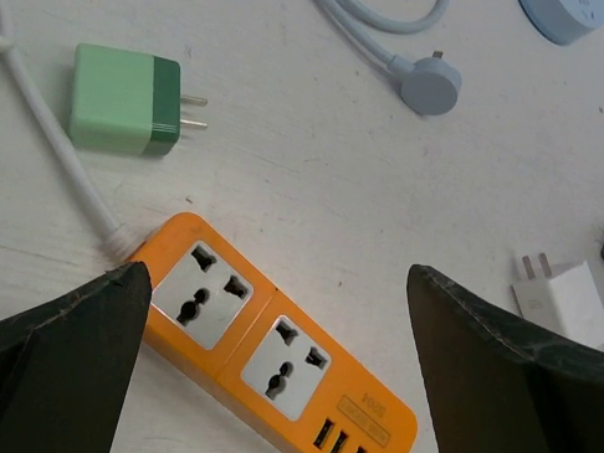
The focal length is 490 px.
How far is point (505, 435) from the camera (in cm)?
8.0
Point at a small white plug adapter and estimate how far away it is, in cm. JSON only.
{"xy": [558, 297], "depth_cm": 31.8}
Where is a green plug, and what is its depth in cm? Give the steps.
Location: (127, 103)
Edges: (134, 153), (144, 53)
Size in the image = √((144 − 134)² + (153 − 53)²) = 100 px
True size ≈ 4.5 cm
Distance from the camera = focal length × true size ÷ size in the image = 490 × 4.5 ÷ 100 = 22.1 cm
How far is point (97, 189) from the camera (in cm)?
21.0
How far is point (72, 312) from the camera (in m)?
0.102
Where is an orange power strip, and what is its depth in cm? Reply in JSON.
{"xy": [221, 322], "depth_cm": 20.2}
